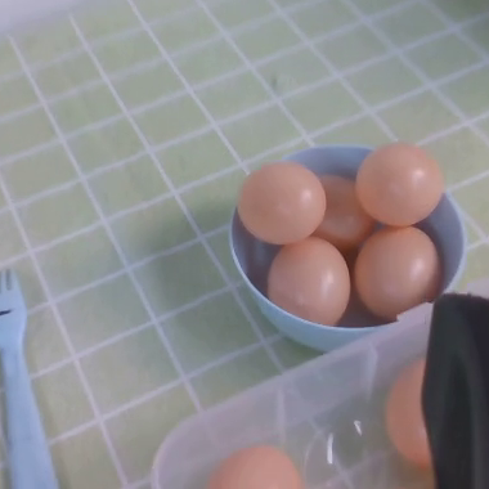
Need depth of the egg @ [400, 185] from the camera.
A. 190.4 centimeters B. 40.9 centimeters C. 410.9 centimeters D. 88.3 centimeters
B. 40.9 centimeters
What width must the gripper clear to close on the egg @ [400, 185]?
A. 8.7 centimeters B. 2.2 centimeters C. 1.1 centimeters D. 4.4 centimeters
D. 4.4 centimeters
